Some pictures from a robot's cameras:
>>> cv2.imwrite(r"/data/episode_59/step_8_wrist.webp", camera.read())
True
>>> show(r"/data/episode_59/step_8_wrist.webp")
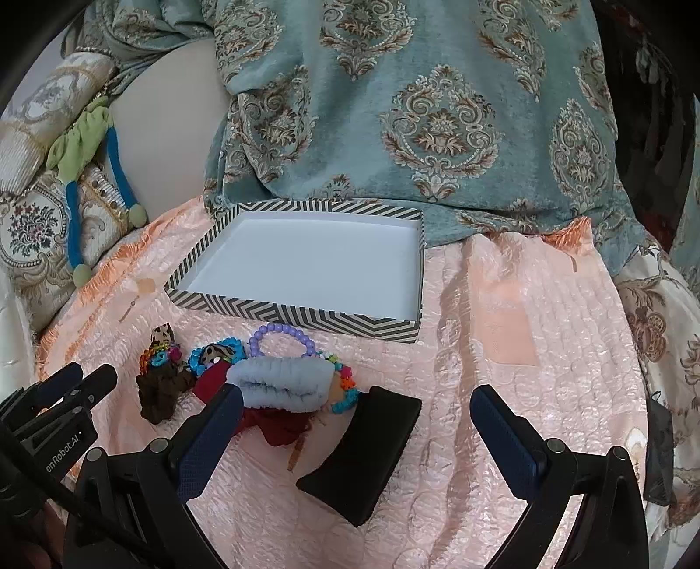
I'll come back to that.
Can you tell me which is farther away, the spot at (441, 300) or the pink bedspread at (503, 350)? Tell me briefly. The spot at (441, 300) sits farther back.
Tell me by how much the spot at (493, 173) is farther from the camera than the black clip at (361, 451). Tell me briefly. By about 205 mm.
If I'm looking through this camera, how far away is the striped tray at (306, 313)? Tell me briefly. Estimated at 266 mm.
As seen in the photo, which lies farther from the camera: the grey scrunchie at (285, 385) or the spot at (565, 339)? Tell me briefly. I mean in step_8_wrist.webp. The spot at (565, 339), by depth.
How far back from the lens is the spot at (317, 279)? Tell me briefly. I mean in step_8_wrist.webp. Roughly 343 mm.
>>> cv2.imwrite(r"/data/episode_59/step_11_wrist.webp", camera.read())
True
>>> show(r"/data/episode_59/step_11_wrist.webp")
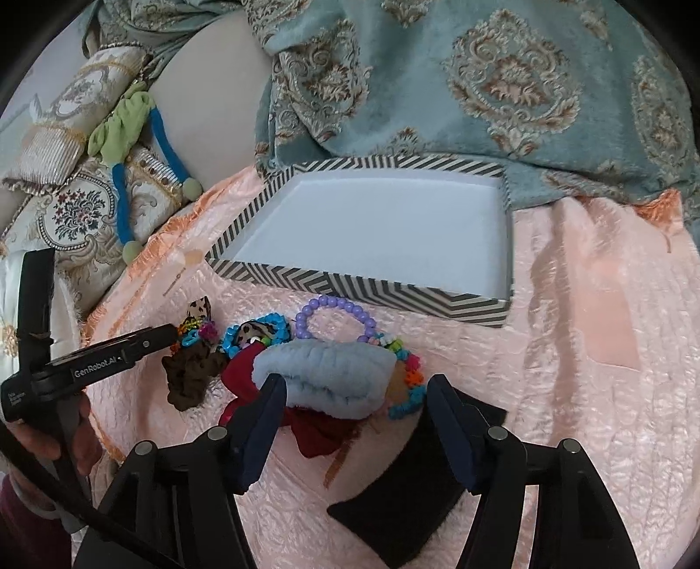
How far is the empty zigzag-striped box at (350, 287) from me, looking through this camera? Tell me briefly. Depth: 221 mm.
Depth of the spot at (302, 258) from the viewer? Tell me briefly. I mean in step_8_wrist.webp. It's roughly 372 mm from the lens.
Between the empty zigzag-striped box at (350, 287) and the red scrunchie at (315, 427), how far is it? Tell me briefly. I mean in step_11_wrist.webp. Around 114 mm, point to point.
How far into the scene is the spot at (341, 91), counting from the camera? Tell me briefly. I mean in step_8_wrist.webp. Somewhere near 350 mm.
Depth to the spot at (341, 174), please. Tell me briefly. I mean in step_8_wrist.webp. Roughly 439 mm from the viewpoint.
